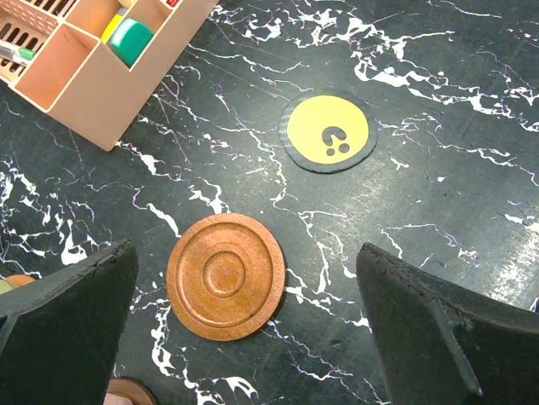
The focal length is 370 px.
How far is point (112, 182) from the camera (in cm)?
39.6
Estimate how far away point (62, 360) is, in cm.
9.1
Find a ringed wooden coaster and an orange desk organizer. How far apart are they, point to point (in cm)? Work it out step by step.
Ringed wooden coaster: at (226, 266), depth ~ 32.4 cm
Orange desk organizer: at (76, 81), depth ~ 33.5 cm
Gap in the image plane ~ 21.8 cm
Depth gap = 33.5 - 32.4 = 1.1 cm
Total distance = sqrt(gap in the image plane**2 + depth gap**2) = sqrt(21.8**2 + 1.1**2) = 21.8 cm
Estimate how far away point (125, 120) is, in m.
0.405
